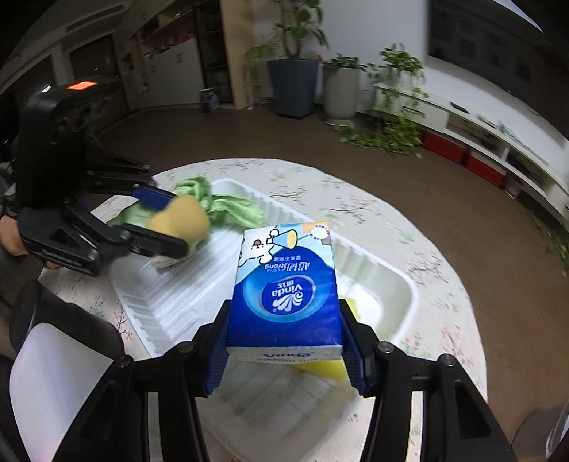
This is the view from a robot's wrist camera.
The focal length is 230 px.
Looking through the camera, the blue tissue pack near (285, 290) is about 102 millimeters away.
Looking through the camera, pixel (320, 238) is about 123 millimeters away.
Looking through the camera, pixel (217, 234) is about 262 millimeters away.
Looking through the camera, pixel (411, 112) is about 1148 millimeters away.
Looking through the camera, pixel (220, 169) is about 361 millimeters away.
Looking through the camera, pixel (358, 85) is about 1346 millimeters away.
